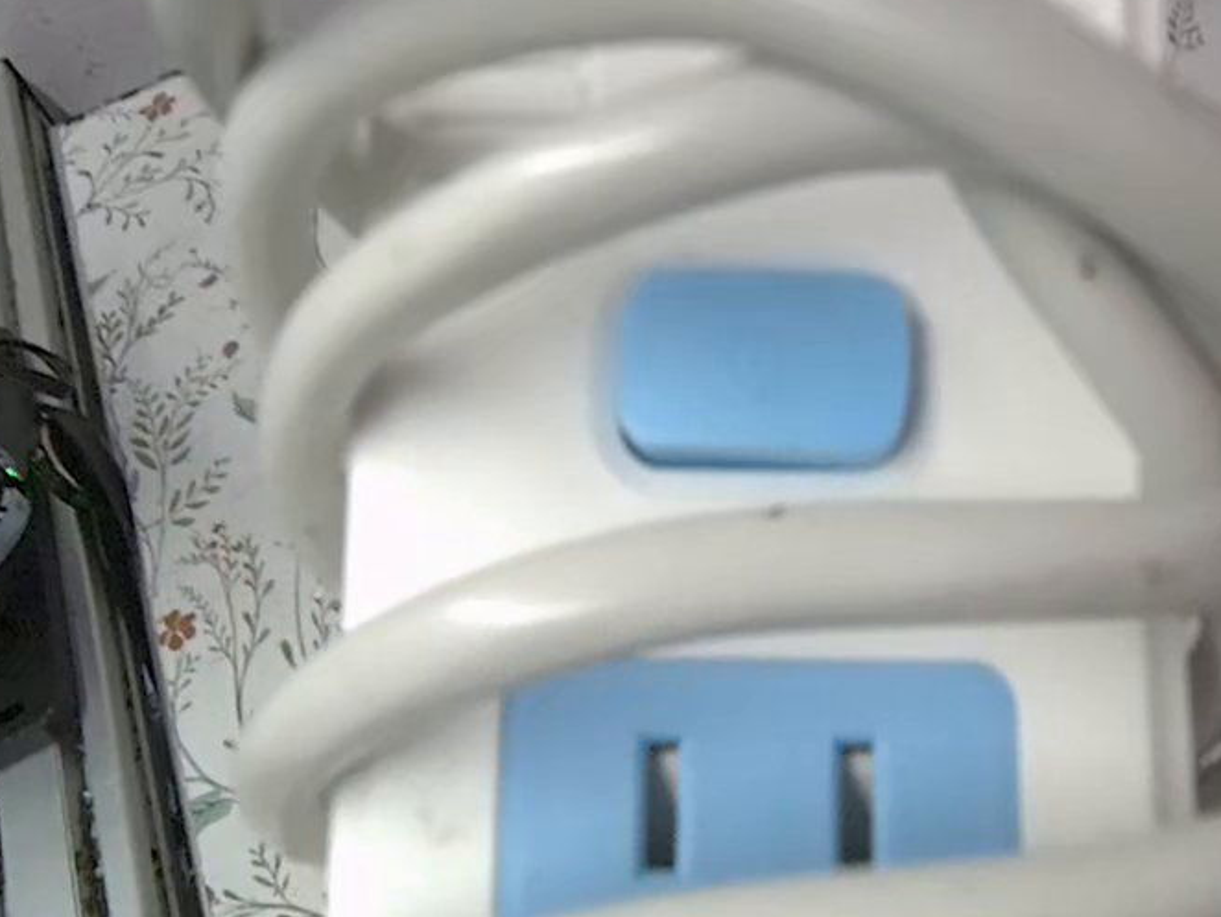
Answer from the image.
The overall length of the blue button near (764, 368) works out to 2cm.
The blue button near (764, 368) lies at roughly 8cm from the camera.
